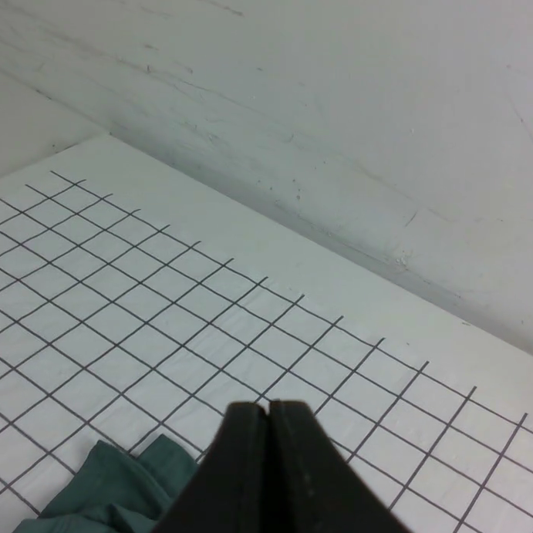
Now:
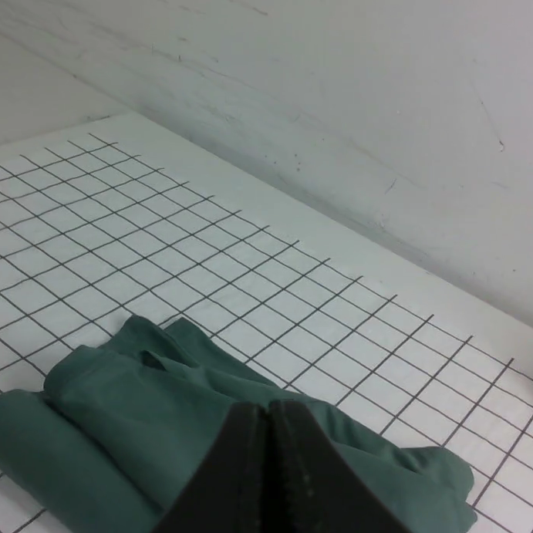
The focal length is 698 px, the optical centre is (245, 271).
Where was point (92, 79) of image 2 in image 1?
[55, 98]
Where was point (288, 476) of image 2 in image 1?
on the gripper
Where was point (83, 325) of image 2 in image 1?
[39, 460]
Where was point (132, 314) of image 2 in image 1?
[99, 435]
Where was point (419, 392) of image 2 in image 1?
[467, 512]
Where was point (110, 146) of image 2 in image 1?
[76, 185]
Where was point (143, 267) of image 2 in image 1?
[115, 359]
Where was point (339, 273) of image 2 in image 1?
[355, 337]
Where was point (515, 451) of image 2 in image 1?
out of view
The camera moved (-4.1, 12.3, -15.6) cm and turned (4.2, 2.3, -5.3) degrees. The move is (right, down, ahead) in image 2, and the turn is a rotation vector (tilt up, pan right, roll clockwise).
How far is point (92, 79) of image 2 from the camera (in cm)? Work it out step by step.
In image 1: (55, 98)
Lens distortion: small
With the camera's turn undone = (55, 98) rotated by (-4.2, -2.3, 5.3) degrees = (42, 132)
Shift in y = 132 - 79 = 53 px
Pixels from centre = 132 - 271 = -139 px
Depth = (focal length * move down - pixels from centre * move ahead) / shift = (698 * 12.3 - (-139) * (-15.6)) / 53 = (8585.4 - 2168.4) / 53 = 6417 / 53 = 121.1 cm
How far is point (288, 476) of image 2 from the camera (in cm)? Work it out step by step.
In image 1: it moves with the camera, so can't triangulate
Depth ~ 9.1 cm
